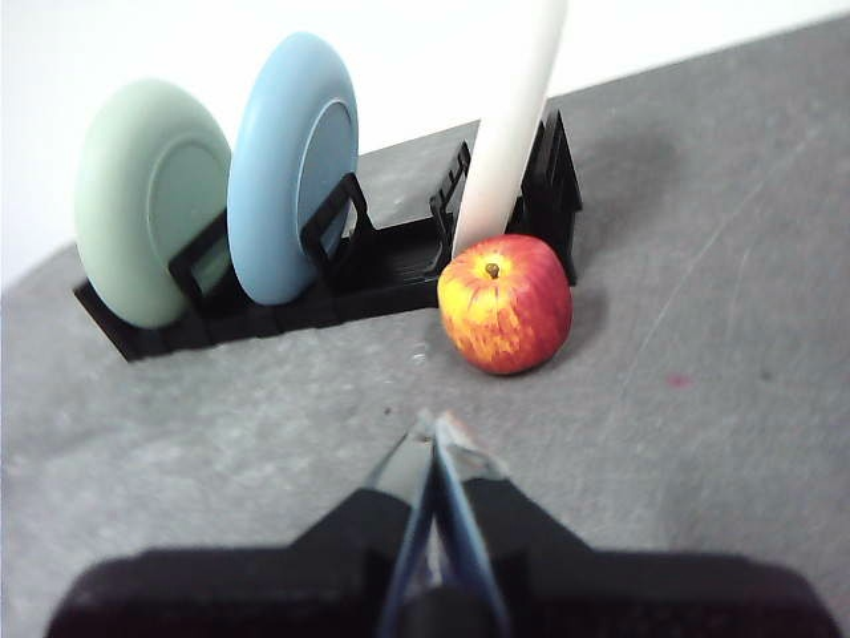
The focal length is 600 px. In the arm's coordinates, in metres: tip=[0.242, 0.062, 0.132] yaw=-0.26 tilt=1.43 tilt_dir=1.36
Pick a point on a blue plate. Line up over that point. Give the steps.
Blue plate: pixel (296, 142)
Spot straight below the gripper: below the image
Offset right in the image: about -0.082 m
Offset up in the image: about 0.272 m
Image right, in the arm's axes = (cos(yaw), sin(yaw)) = (cos(-0.26), sin(-0.26)) = (0.966, -0.257)
Image up, in the arm's axes = (-sin(yaw), cos(yaw)) = (0.257, 0.966)
Move = offset right * image right + offset up * image up = -0.082 * (0.966, -0.257) + 0.272 * (0.257, 0.966) = (-0.009, 0.284) m
Target = tip + move = (0.242, 0.062) + (-0.009, 0.284) = (0.233, 0.346) m
Distance to move = sqrt((-0.009)^2 + 0.284^2) = 0.284 m
Lined up already (within 0.02 m)? 0.284 >= 0.02, so no
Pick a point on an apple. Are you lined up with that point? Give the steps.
Apple: pixel (502, 293)
Spot straight below the gripper: below the image
Offset right in the image: about 0.016 m
Offset up in the image: about 0.159 m
Image right, in the arm's axes = (cos(yaw), sin(yaw)) = (cos(-0.26), sin(-0.26)) = (0.966, -0.257)
Image up, in the arm's axes = (-sin(yaw), cos(yaw)) = (0.257, 0.966)
Move = offset right * image right + offset up * image up = 0.016 * (0.966, -0.257) + 0.159 * (0.257, 0.966) = (0.056, 0.149) m
Target = tip + move = (0.242, 0.062) + (0.056, 0.149) = (0.298, 0.211) m
Distance to move = sqrt(0.056^2 + 0.149^2) = 0.159 m
Lined up (within 0.02 m)? 0.159 >= 0.02, so no
